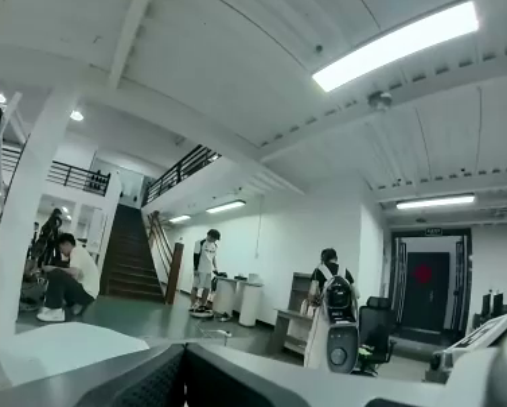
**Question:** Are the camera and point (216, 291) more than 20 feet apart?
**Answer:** No

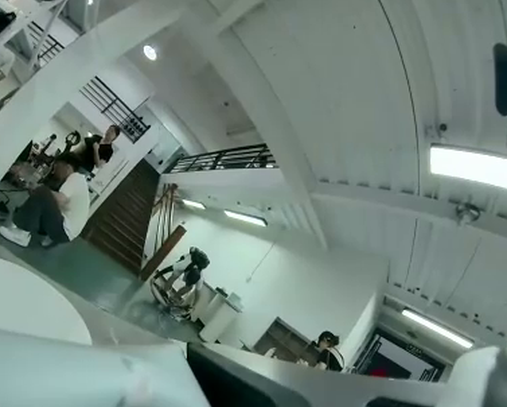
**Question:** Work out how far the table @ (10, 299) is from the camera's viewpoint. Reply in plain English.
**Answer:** Estimated at 0.8 feet.

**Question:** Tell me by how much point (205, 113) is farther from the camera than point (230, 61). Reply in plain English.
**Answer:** Point (205, 113) sits 18.5 feet further back.

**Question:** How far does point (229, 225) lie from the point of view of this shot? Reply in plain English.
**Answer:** Roughly 16.1 feet from the viewpoint.

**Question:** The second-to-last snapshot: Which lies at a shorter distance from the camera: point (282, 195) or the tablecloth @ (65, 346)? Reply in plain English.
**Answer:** The tablecloth @ (65, 346) is closer to the camera.

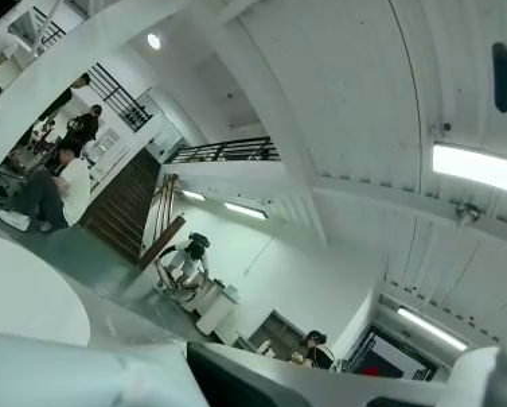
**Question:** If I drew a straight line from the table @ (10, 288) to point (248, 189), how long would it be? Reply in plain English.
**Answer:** Roughly 12.9 feet.

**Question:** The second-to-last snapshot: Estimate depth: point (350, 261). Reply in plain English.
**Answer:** The depth is 10.2 feet.

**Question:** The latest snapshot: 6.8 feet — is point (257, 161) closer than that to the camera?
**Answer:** No

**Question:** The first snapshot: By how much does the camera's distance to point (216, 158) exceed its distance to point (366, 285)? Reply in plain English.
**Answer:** By about 4.3 feet.

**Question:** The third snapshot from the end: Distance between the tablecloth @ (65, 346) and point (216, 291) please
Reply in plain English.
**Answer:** 11.2 feet

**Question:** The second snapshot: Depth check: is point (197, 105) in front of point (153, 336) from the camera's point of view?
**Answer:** No

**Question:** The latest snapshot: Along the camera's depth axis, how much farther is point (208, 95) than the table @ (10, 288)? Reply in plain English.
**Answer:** Point (208, 95) is farther by 23.5 feet.

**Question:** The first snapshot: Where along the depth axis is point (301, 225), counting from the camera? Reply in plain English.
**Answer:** Estimated at 11.8 feet.

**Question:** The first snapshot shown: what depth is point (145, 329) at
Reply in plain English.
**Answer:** It's roughly 5.8 feet from the lens.

